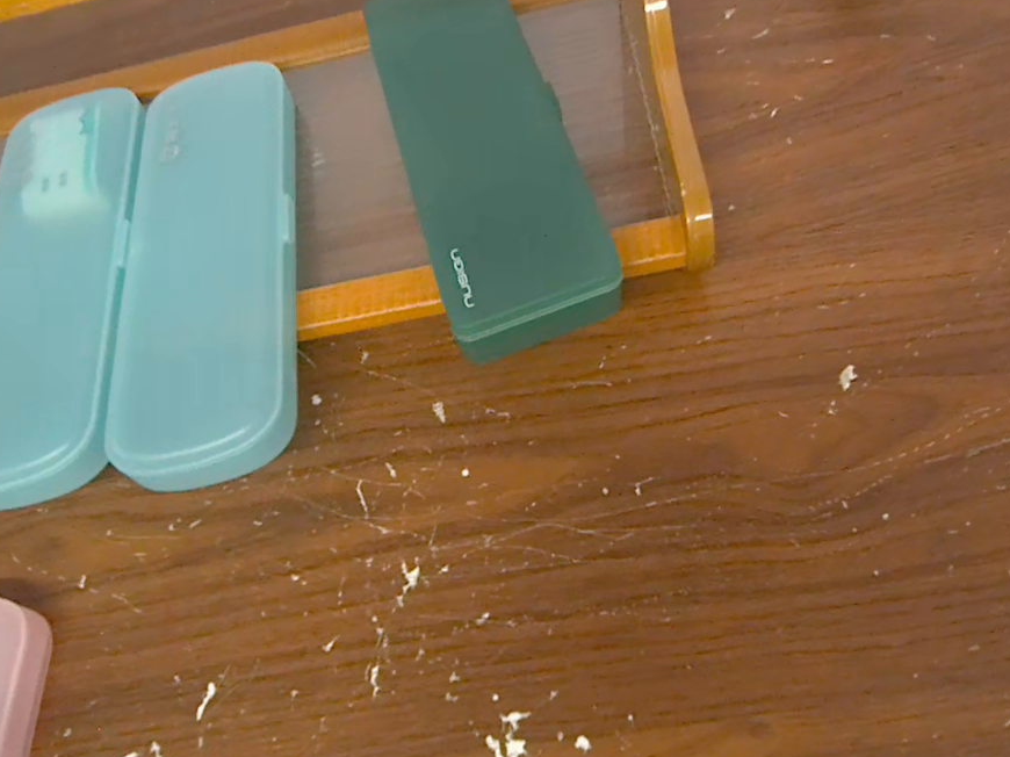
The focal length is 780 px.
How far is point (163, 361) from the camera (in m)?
0.332
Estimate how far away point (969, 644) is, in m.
0.264
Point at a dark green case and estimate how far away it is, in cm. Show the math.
Location: (521, 243)
Opposite edges: (411, 185), (566, 132)
Apparent span = √((566 - 411)² + (185 - 132)²) = 164 px
Real span ≈ 7.1 cm
Distance = focal length × real span / apparent span = 780 × 7.1 / 164 = 33.8 cm
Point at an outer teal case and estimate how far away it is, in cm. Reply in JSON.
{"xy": [19, 446], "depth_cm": 32.7}
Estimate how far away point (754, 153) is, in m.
0.373
